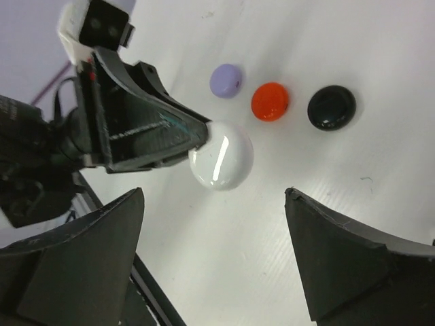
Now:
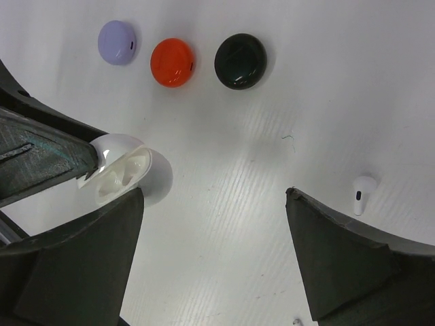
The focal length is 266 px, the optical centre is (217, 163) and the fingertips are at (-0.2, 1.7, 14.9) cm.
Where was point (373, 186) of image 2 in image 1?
out of view
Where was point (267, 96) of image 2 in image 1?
[351, 140]
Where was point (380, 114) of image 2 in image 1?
out of view
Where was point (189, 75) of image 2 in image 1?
[283, 113]
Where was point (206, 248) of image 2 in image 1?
[271, 266]
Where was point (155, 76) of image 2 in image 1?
[254, 110]
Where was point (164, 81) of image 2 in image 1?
[260, 115]
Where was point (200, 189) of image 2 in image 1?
[274, 212]
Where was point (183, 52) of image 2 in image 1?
[281, 95]
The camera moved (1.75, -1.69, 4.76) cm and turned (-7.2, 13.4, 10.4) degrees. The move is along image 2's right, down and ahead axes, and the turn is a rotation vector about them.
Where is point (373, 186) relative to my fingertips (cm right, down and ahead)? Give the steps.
Match in image 1: out of view, so can't triangulate
Depth: about 21.1 cm
Right of the camera = (x - centre x) * depth / focal length = (373 - 217) * 21.1 / 266 = 12.4 cm
Down from the camera = (y - centre y) * depth / focal length = (186 - 163) * 21.1 / 266 = 1.8 cm
Offset = (right, down, depth) - fingertips = (12.4, 1.8, 21.1) - (-0.2, 1.7, 14.9) = (12.6, 0.1, 6.2) cm
Between the fingers? no
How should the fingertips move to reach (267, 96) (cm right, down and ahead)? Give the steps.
Match in image 1: (351, 140)
Lens distortion: small
Corrected for the turn = (351, 140) rotated by (7.2, -13.4, -10.4) degrees = (274, 92)
Disparity in x = 274 - 267 = 7 px, too small to triangulate
Depth: about 24.5 cm
Right of the camera = (x - centre x) * depth / focal length = (267 - 217) * 24.5 / 266 = 4.6 cm
Down from the camera = (y - centre y) * depth / focal length = (96 - 163) * 24.5 / 266 = -6.2 cm
Offset = (right, down, depth) - fingertips = (4.6, -6.2, 24.5) - (-0.2, 1.7, 14.9) = (4.8, -7.9, 9.6) cm
Between the fingers? no
